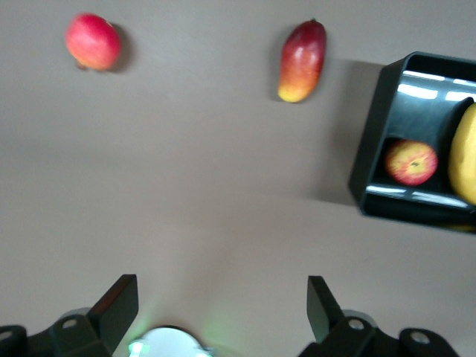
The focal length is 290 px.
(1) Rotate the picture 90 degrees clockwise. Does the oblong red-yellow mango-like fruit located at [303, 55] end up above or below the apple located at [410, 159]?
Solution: above
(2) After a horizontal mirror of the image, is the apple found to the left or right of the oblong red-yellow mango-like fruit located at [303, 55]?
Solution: left
